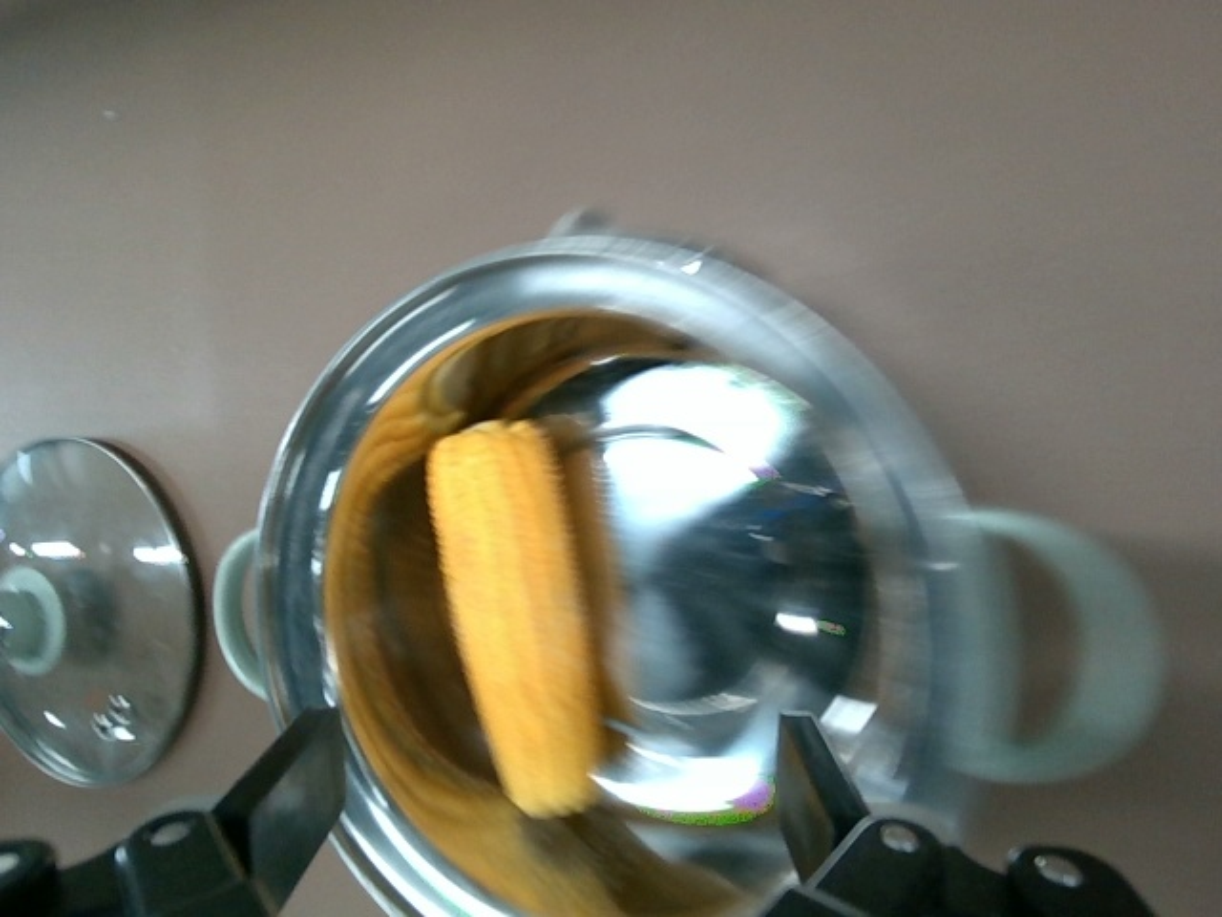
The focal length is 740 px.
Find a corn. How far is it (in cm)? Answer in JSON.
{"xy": [503, 530], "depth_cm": 27.8}
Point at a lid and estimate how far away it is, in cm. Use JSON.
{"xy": [100, 591], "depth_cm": 50.4}
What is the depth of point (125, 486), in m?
0.496
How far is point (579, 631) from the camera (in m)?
0.289
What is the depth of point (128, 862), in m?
0.100
